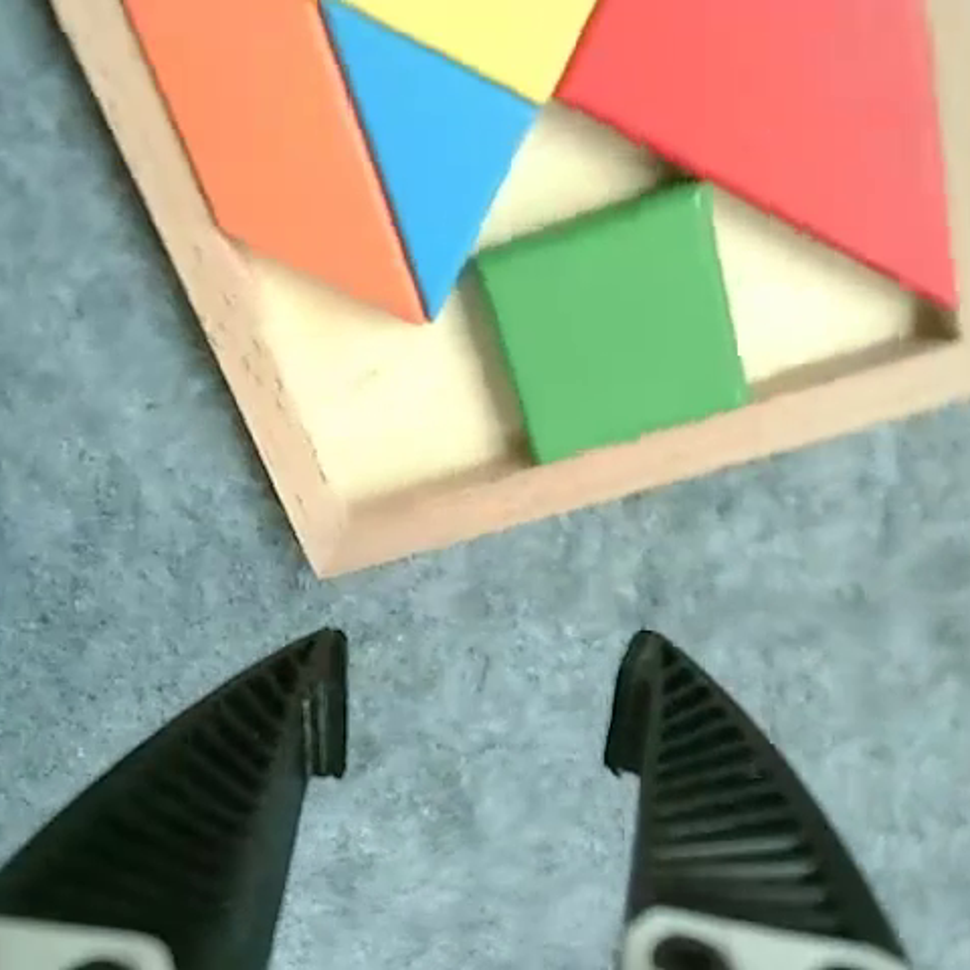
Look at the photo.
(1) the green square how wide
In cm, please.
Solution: 3.4
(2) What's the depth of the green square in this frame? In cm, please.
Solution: 14.1
